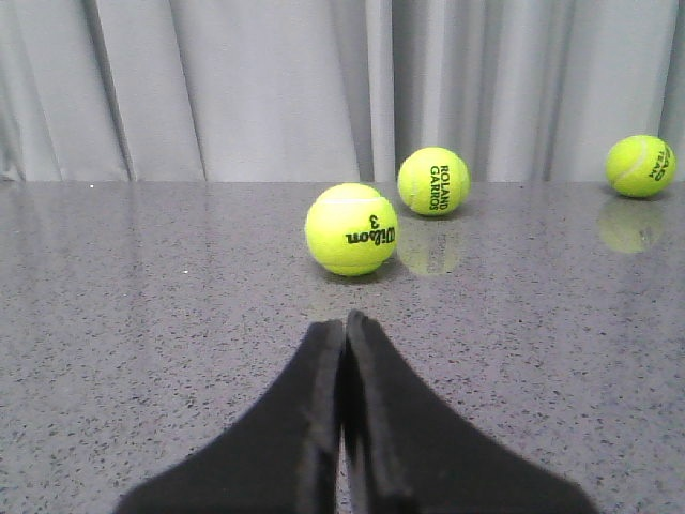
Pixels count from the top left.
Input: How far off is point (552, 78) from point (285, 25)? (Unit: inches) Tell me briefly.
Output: Somewhere around 12.5 in.
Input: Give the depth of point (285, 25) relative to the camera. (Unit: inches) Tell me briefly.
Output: It's roughly 23.4 in from the lens.
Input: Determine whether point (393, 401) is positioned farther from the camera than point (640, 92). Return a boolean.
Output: False
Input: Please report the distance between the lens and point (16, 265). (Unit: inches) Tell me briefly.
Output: About 17.3 in.
